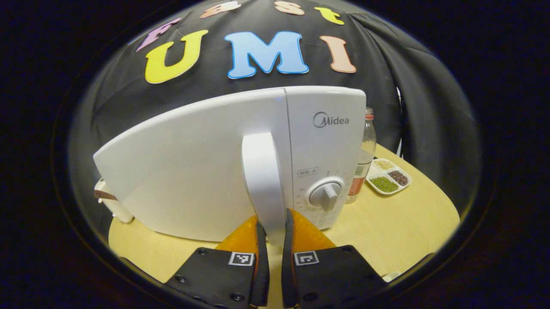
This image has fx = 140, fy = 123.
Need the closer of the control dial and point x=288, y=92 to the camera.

point x=288, y=92

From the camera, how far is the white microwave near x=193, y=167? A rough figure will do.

The camera is 4in from the white microwave near x=193, y=167.

